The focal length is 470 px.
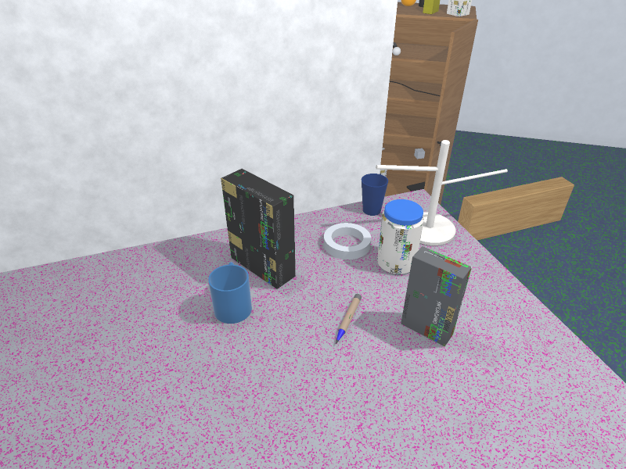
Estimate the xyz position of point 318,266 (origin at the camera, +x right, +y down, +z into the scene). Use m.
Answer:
(0.012, 0.072, 1.060)

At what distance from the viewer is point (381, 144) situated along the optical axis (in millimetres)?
1542

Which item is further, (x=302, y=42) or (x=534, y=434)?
(x=302, y=42)

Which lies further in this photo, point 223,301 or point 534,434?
point 223,301

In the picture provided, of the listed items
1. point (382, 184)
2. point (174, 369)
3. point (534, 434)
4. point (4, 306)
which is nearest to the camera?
point (534, 434)

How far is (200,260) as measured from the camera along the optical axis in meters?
1.07

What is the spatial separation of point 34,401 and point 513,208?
2204 millimetres

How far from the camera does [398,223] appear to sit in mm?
956

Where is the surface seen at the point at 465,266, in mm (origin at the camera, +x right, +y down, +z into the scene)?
(259, 55, 796)

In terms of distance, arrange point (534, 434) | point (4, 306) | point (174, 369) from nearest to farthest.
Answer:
point (534, 434)
point (174, 369)
point (4, 306)

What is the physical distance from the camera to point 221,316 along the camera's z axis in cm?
91.4

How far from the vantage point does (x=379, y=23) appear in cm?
130.1

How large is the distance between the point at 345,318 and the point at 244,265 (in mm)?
275

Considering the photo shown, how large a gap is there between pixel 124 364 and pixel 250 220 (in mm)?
355

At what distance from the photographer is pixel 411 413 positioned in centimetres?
76.8

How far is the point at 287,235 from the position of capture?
94.5cm

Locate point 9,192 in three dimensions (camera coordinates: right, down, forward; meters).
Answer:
(-0.794, -0.110, 1.223)

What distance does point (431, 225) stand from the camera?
1.15m

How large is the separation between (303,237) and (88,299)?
0.49m

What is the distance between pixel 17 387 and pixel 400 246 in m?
0.75

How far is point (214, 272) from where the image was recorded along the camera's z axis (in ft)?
2.99

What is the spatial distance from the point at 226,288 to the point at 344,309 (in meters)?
0.25

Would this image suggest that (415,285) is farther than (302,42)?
No
